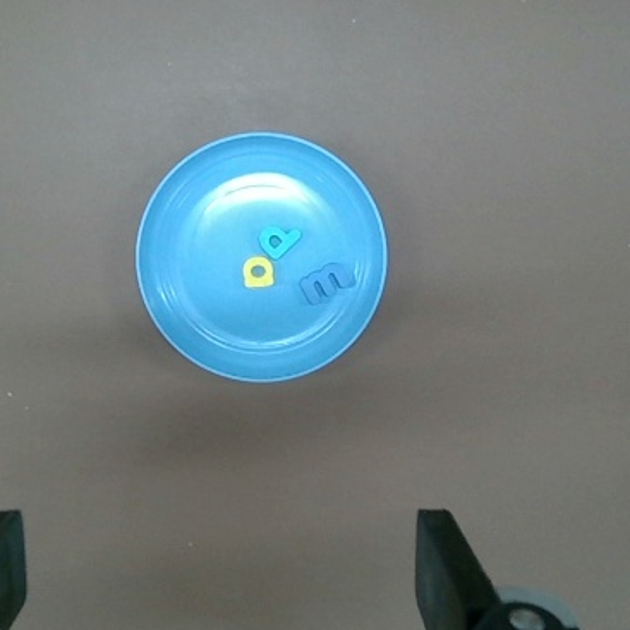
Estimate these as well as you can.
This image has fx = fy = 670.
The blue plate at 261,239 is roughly 197mm across.
